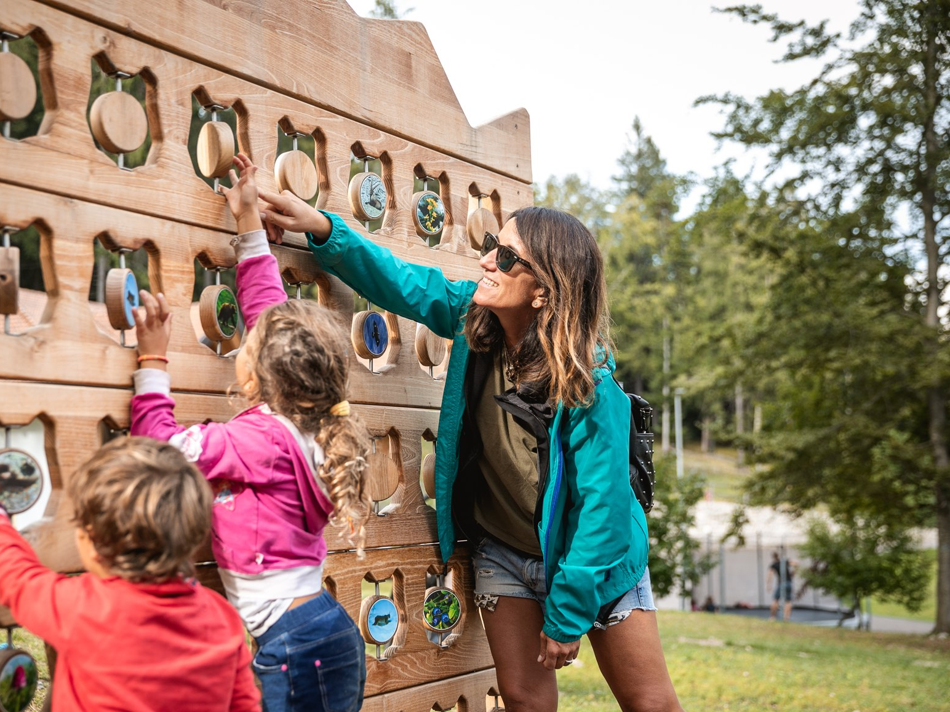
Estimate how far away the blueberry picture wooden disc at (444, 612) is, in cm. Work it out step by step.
Edge pixels: (442, 587), (442, 633)
Physical span ≈ 16.0 cm
Span in the image = 633 − 587 = 46 px
Focal length ≈ 940 px
Distance from the camera = focal length × physical span ÷ span in the image = 940 × 16.0 ÷ 46 = 327.0 cm
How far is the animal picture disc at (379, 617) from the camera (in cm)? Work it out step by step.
Edge pixels: (379, 595), (379, 645)
Physical span ≈ 16.6 cm
Span in the image = 645 − 595 = 50 px
Distance from the camera = focal length × physical span ÷ span in the image = 940 × 16.6 ÷ 50 = 312.1 cm
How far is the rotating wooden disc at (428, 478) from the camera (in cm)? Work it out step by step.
Edge pixels: (429, 453), (428, 498)
Physical span ≈ 16.6 cm
Span in the image = √((429 − 428)² + (498 − 453)²) = 45 px
Distance from the camera = focal length × physical span ÷ span in the image = 940 × 16.6 ÷ 45 = 346.8 cm
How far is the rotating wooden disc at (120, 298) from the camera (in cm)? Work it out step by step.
Edge pixels: (122, 268), (122, 330)
Physical span ≈ 15.7 cm
Span in the image = 330 − 268 = 62 px
Distance from the camera = focal length × physical span ÷ span in the image = 940 × 15.7 ÷ 62 = 238.0 cm
